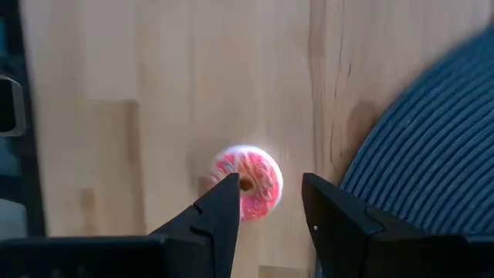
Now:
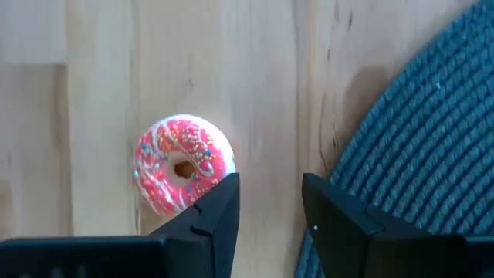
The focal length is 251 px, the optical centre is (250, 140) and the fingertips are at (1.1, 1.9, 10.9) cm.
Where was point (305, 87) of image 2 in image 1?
[319, 115]
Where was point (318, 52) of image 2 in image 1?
[327, 90]
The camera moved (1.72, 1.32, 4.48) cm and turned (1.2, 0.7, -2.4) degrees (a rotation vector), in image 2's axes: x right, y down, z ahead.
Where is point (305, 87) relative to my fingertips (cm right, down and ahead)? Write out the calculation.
Same point in image 1: (319, 115)
Lens distortion: small
With the camera's turn undone = (319, 115) rotated by (-1.2, -0.7, 2.4) degrees = (316, 123)
Parallax in y = 123 - 87 = 36 px
Pixels from centre = 123 - 140 = -17 px
Depth = (focal length * move down - pixels from centre * move ahead) / parallax = (251 * 1.32 - (-17) * 4.48) / 36 = (331.32 - (-76.16)) / 36 = 407.48 / 36 = 11.3 cm
Right of the camera = (x - centre x) * depth / focal length = (305 - 250) * 11.3 / 251 = 2.5 cm
Down from the camera = (y - centre y) * depth / focal length = (87 - 140) * 11.3 / 251 = -2.4 cm
Offset = (right, down, depth) - fingertips = (2.5, -2.4, 11.3) - (1.1, 1.9, 10.9) = (1.4, -4.3, 0.4) cm
Between the fingers? no
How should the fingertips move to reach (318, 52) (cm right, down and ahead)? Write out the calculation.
Same point in image 1: (327, 90)
Lens distortion: small
With the camera's turn undone = (327, 90) rotated by (-1.2, -0.7, 2.4) degrees = (325, 99)
Parallax in y = 99 - 52 = 47 px
Pixels from centre = 99 - 140 = -41 px
Depth = (focal length * move down - pixels from centre * move ahead) / parallax = (251 * 1.32 - (-41) * 4.48) / 47 = (331.32 - (-183.68)) / 47 = 515 / 47 = 11.0 cm
Right of the camera = (x - centre x) * depth / focal length = (318 - 250) * 11.0 / 251 = 3.0 cm
Down from the camera = (y - centre y) * depth / focal length = (52 - 140) * 11.0 / 251 = -3.9 cm
Offset = (right, down, depth) - fingertips = (3.0, -3.9, 11.0) - (1.1, 1.9, 10.9) = (1.9, -5.8, 0.1) cm
Between the fingers? no
